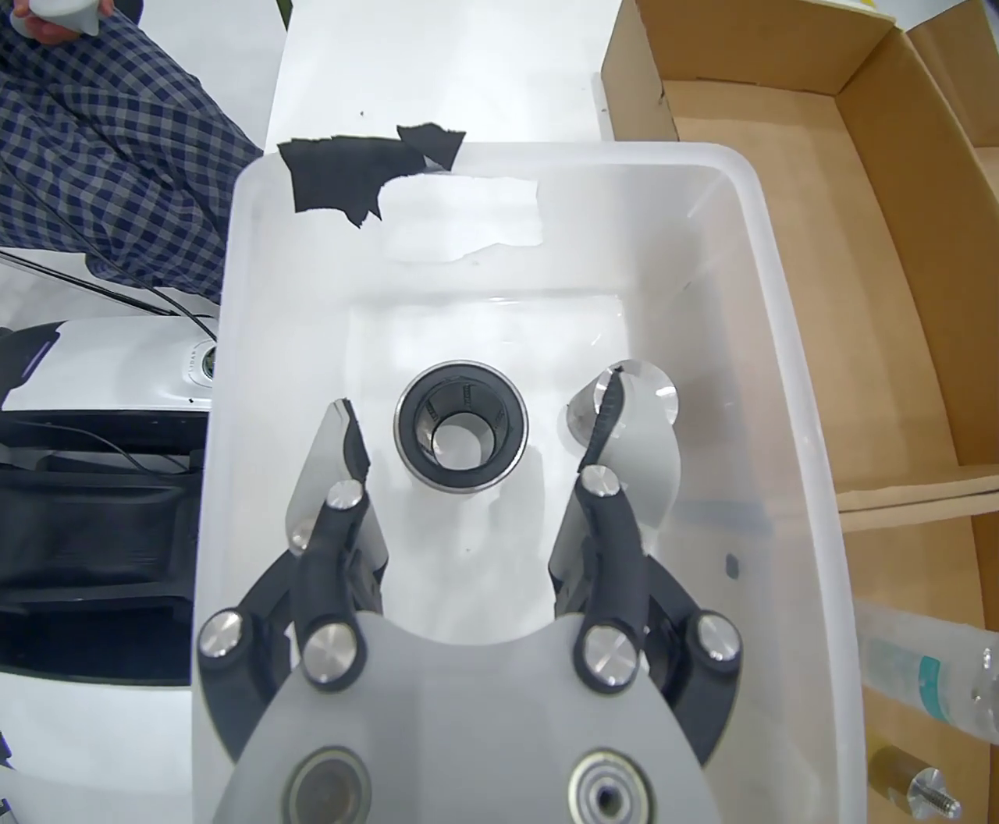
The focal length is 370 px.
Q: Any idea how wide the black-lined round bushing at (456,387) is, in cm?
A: Looks like 5.0 cm.
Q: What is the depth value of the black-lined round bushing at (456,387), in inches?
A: 6.0 in, roughly.
